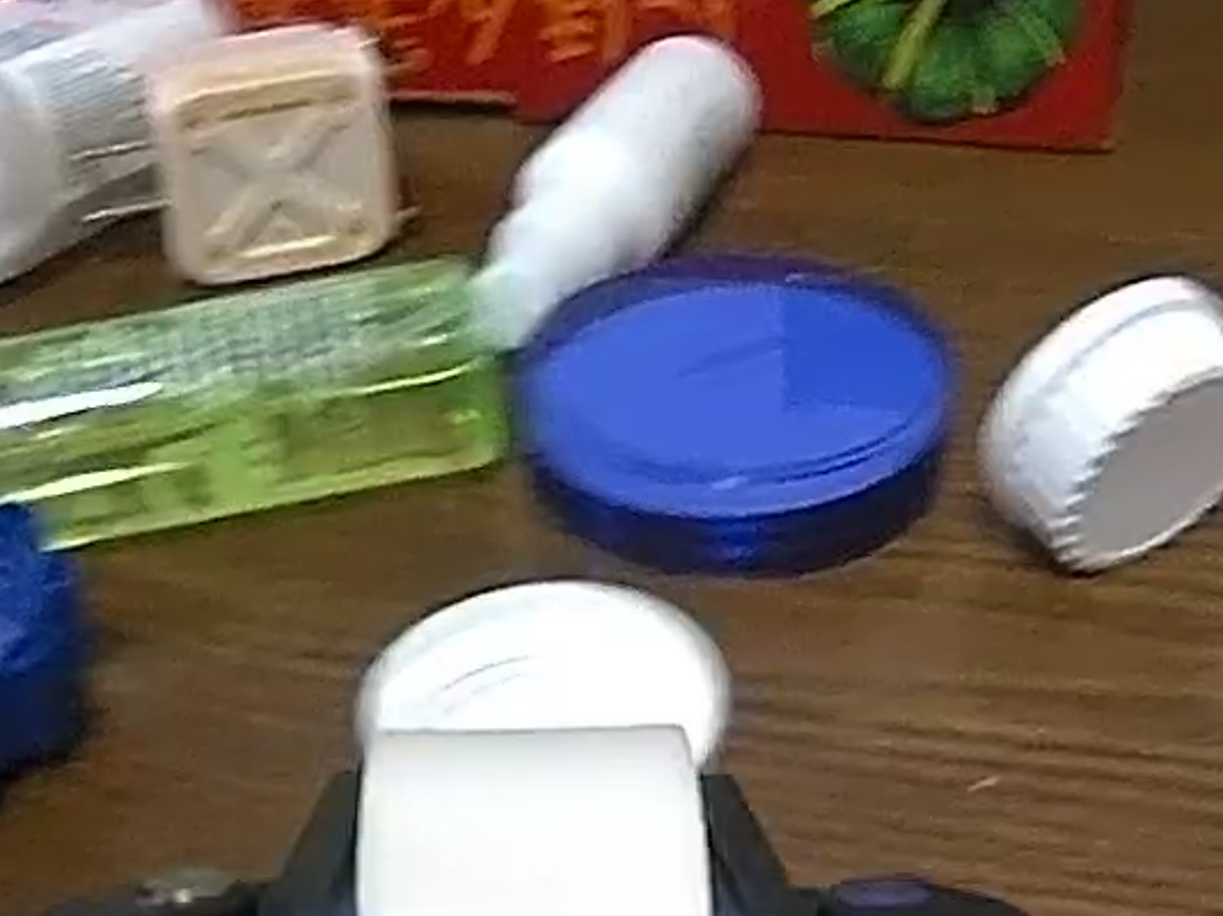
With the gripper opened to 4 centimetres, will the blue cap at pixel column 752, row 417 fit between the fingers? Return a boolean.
False
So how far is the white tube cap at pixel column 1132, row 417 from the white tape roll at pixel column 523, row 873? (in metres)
0.14 metres
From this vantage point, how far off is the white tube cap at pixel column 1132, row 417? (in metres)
0.21 metres
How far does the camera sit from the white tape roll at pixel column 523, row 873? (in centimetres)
11 centimetres
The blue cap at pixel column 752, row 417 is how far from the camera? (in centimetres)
25 centimetres
